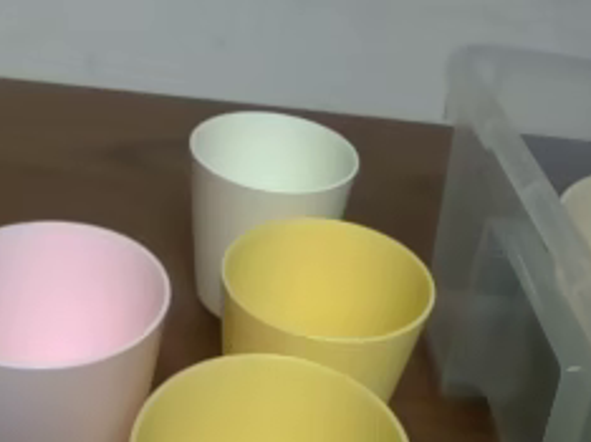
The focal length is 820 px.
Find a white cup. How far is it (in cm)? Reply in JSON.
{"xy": [274, 162], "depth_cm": 39.0}
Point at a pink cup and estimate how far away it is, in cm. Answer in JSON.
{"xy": [44, 299], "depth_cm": 29.5}
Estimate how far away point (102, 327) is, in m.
0.30
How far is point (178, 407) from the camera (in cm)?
23.7
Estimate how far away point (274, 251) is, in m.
0.31
